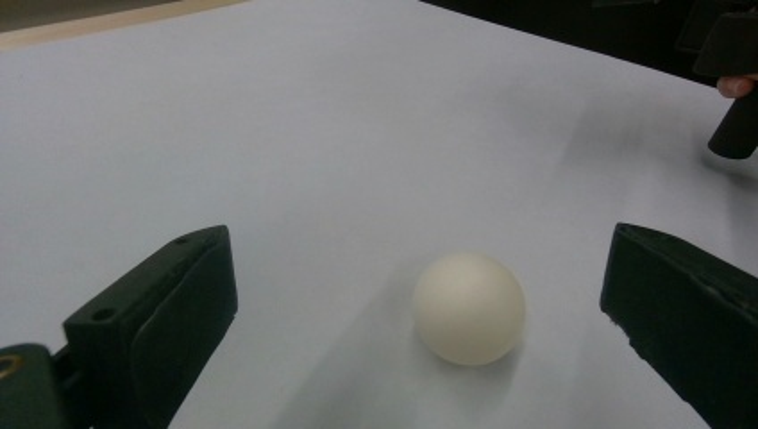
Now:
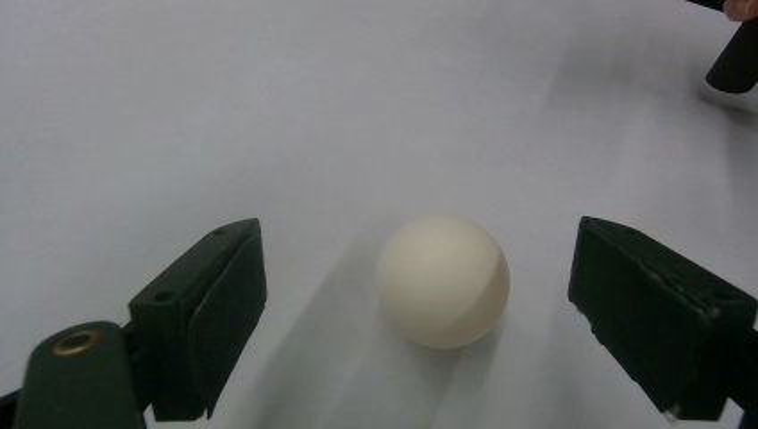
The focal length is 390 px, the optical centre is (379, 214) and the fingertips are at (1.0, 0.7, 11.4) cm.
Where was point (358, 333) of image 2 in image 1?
[394, 352]
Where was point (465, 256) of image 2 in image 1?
[490, 283]
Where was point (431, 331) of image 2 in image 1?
[460, 346]
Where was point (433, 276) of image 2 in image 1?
[462, 298]
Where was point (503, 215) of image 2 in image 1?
[523, 258]
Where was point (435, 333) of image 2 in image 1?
[464, 348]
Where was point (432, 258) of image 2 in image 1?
[461, 284]
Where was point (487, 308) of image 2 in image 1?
[508, 326]
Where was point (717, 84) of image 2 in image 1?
[719, 151]
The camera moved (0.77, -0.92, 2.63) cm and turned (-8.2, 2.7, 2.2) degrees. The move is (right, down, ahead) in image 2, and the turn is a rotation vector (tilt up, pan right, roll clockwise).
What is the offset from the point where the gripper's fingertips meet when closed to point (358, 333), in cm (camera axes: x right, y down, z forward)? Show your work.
Match in image 1: (394, 352)
Lens distortion: small
Corrected for the turn = (394, 352) rotated by (8.2, -2.7, -2.2) degrees = (379, 291)
Parallax in y = 291 - 333 = -42 px
Pixels from centre = 291 - 214 = 77 px
Depth = (focal length × move down - pixels from centre × move ahead) / parallax = (390 × (-0.92) - 77 × 2.63) / (-42) = (-358.8 - 202.51) / (-42) = -561.31 / (-42) = 13.4 cm
Right of the camera = (x - centre x) × depth / focal length = (358 - 379) × 13.4 / 390 = -0.7 cm
Down from the camera = (y - centre y) × depth / focal length = (333 - 214) × 13.4 / 390 = 4.1 cm
From the fingertips = (right, down, depth) - fingertips = (-0.7, 4.1, 13.4) - (1.0, 0.7, 11.4) = (-1.7, 3.4, 2.0) cm
Between the fingers? no
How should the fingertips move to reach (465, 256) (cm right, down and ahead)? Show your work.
Match in image 1: (490, 283)
Lens distortion: small
Corrected for the turn = (490, 283) rotated by (8.2, -2.7, -2.2) degrees = (470, 222)
Parallax in y = 222 - 256 = -34 px
Pixels from centre = 222 - 214 = 8 px
Depth = (focal length × move down - pixels from centre × move ahead) / parallax = (390 × (-0.92) - 8 × 2.63) / (-34) = (-358.8 - 21.04) / (-34) = -379.84 / (-34) = 11.2 cm
Right of the camera = (x - centre x) × depth / focal length = (465 - 379) × 11.2 / 390 = 2.5 cm
Down from the camera = (y - centre y) × depth / focal length = (256 - 214) × 11.2 / 390 = 1.2 cm
From the fingertips = (right, down, depth) - fingertips = (2.5, 1.2, 11.2) - (1.0, 0.7, 11.4) = (1.5, 0.5, -0.2) cm
Between the fingers? yes
